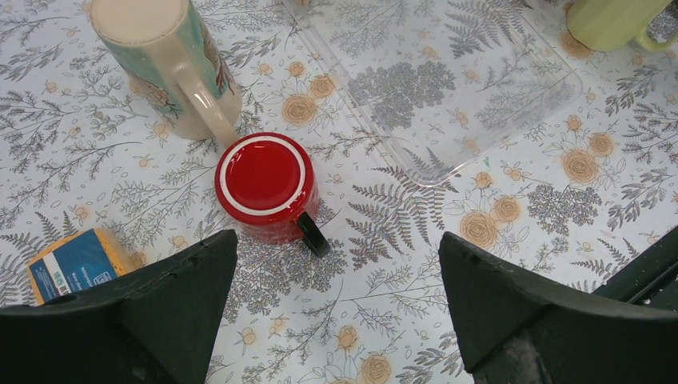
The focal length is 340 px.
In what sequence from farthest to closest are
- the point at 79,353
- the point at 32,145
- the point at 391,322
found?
1. the point at 32,145
2. the point at 391,322
3. the point at 79,353

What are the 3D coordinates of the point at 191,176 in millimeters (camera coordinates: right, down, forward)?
(-160, -21, 368)

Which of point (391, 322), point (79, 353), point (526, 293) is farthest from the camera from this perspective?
point (391, 322)

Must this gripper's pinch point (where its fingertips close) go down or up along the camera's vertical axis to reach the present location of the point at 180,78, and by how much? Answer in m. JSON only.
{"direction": "up", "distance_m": 0.117}

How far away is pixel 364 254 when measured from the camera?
351 millimetres

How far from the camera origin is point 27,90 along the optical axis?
390 mm

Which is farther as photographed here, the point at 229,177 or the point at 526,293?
the point at 229,177

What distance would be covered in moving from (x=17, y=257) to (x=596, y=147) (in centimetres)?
63.1

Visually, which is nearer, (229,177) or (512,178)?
(229,177)

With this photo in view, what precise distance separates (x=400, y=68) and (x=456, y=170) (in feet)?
0.466

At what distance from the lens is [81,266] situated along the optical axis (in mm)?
304

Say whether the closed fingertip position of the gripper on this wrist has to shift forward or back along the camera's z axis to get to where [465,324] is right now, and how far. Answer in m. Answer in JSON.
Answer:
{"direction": "back", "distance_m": 0.032}

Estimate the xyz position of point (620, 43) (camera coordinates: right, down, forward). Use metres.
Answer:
(0.349, -0.189, 0.424)

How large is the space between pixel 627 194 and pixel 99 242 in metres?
0.547

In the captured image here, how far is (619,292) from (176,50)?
473 millimetres

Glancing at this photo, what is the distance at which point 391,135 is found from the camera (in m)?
0.390

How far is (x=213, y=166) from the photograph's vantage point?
37.2 cm

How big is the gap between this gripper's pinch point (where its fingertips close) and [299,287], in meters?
0.206

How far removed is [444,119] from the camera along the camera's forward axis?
1.308 ft

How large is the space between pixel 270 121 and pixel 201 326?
307 millimetres

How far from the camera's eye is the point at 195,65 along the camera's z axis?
0.290 m

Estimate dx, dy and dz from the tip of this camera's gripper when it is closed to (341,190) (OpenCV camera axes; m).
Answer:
(0.003, -0.025, 0.220)

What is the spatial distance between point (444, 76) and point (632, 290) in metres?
0.306

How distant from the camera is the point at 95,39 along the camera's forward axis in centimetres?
41.3

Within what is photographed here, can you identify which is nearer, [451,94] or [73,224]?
[73,224]

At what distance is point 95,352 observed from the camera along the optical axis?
0.211 feet

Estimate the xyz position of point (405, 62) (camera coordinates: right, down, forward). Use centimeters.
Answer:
(8.0, -16.4, 42.0)
